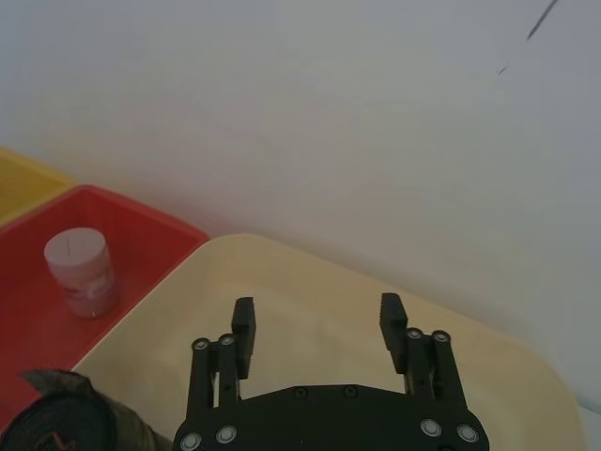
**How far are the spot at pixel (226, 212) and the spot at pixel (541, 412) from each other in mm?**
about 374 millimeters

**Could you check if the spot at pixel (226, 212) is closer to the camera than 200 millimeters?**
no

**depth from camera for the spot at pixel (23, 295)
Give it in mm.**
about 380 millimeters

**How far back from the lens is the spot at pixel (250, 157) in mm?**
about 392 millimeters

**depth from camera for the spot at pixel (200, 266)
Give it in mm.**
about 374 millimeters

